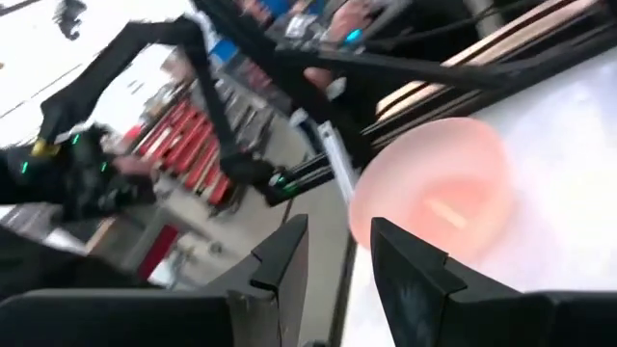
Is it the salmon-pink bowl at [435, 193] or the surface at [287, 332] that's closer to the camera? surface at [287, 332]
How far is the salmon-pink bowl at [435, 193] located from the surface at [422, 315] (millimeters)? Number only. 330
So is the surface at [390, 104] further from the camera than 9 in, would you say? yes
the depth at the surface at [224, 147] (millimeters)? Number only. 594
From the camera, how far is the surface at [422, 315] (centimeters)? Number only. 6.4
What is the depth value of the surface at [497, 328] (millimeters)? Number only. 41
